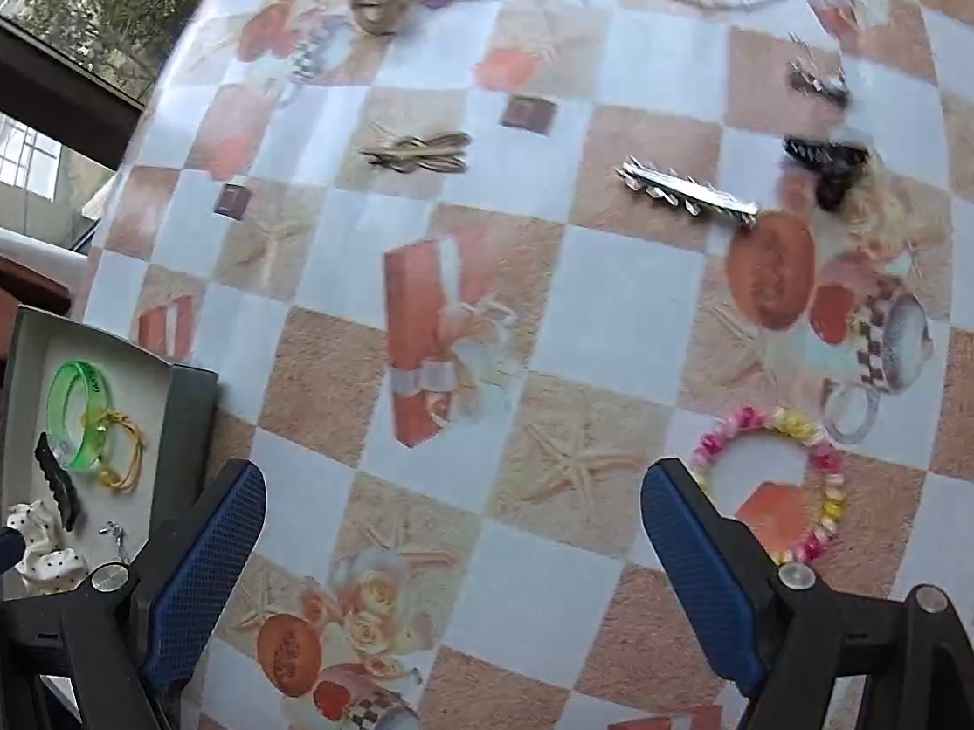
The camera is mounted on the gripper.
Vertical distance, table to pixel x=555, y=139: 0 millimetres
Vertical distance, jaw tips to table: 97 millimetres
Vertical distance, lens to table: 225 millimetres
